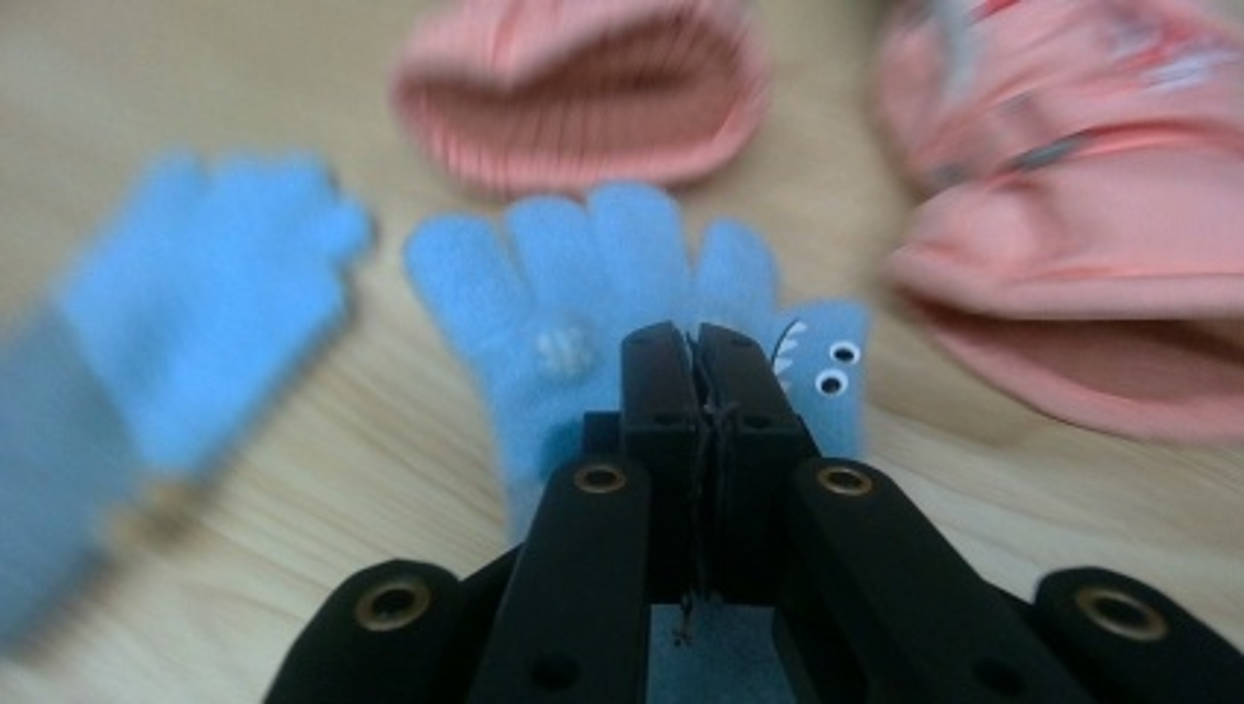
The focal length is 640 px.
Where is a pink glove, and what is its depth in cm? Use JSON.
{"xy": [558, 95], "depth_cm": 16.5}
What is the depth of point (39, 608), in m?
0.128
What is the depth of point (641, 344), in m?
0.093
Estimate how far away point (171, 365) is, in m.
0.152
